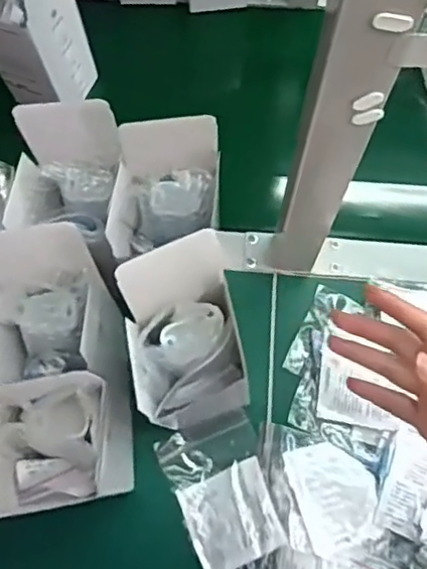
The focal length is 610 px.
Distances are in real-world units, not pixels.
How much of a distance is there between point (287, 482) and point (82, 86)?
0.46 meters

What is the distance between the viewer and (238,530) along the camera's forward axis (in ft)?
1.82

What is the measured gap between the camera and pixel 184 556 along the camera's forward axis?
0.57 meters

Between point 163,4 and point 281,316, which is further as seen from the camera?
point 163,4

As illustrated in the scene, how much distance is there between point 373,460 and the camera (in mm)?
572

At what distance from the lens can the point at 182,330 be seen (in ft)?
1.49

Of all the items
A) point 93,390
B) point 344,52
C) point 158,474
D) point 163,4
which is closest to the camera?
point 344,52

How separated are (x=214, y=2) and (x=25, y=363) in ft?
1.58

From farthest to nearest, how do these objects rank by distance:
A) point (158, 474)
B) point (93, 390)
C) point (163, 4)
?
point (163, 4), point (158, 474), point (93, 390)

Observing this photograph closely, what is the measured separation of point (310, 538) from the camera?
0.54 meters

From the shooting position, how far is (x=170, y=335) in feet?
1.49

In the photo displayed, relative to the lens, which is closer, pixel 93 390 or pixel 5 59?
pixel 93 390

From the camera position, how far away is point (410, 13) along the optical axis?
0.26 metres

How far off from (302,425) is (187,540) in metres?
0.14

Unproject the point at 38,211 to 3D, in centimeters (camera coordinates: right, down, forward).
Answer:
(-14.0, -5.9, 48.1)

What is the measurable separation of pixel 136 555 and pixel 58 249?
306 mm

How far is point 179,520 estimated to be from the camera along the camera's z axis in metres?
0.57

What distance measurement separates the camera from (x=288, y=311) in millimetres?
617

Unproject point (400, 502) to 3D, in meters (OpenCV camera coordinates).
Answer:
(0.155, 0.176, 0.560)

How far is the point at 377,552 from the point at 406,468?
0.07m

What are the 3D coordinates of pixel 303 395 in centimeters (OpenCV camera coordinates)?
(8.1, 9.6, 59.0)

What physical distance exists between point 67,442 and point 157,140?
21.5cm
